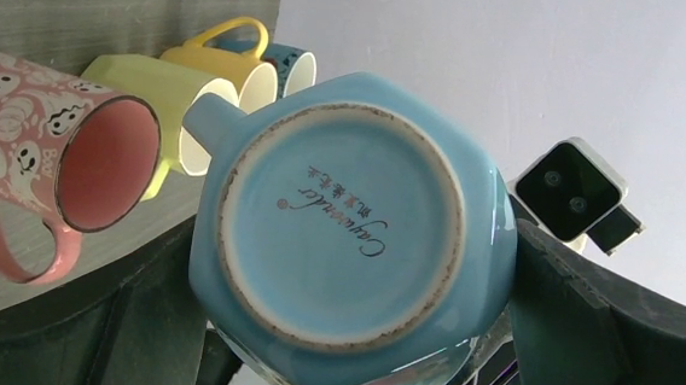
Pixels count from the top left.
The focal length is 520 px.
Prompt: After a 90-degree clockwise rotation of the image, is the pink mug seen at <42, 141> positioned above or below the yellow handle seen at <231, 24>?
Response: above

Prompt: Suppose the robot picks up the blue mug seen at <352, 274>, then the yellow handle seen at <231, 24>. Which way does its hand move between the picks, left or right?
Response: left

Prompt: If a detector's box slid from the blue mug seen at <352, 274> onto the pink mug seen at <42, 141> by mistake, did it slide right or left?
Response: left

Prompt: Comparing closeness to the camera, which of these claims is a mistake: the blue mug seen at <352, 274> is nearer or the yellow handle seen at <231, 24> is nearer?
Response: the yellow handle is nearer

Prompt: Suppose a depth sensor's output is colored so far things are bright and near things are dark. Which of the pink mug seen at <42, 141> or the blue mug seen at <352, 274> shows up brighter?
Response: the pink mug

